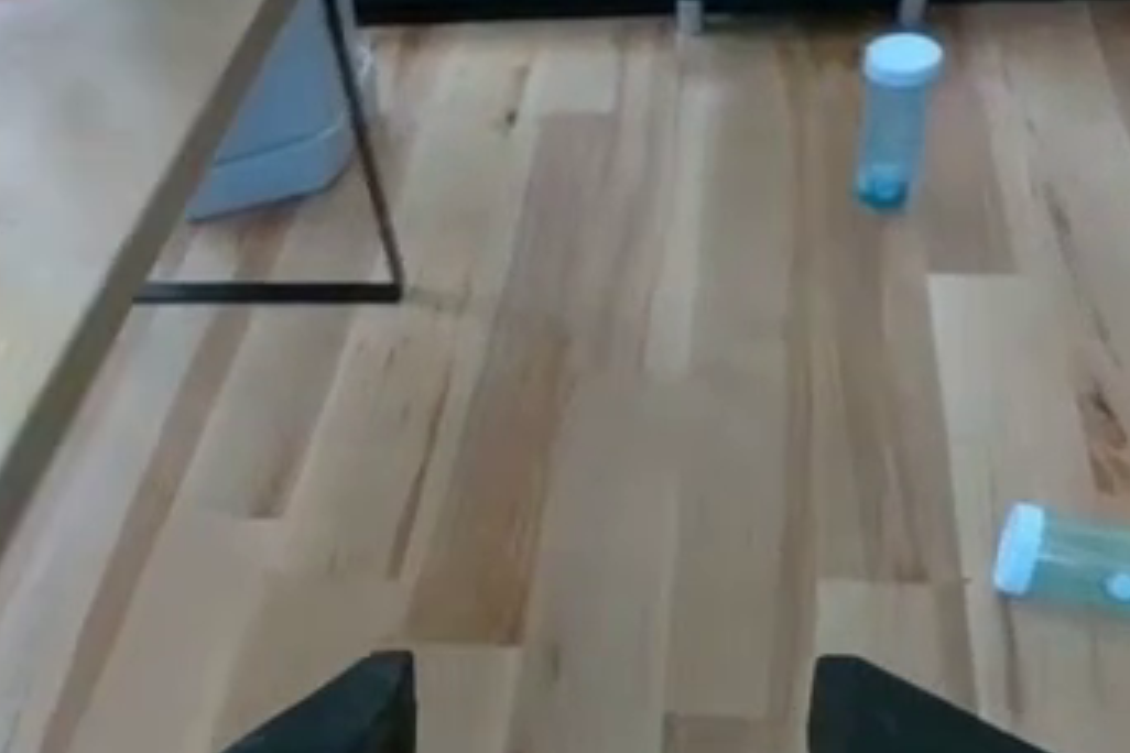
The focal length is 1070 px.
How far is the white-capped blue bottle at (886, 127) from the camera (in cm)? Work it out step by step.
Physical span ≈ 6.3 cm
Opposite edges: (869, 202), (908, 35)
Span in pixels = sqrt((908 - 869)^2 + (202 - 35)^2) = 171 px
Depth = focal length * physical span / span in pixels = 1070 * 6.3 / 171 = 39.4 cm
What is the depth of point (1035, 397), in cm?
36.5
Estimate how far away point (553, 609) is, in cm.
33.6
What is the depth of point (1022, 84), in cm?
47.4
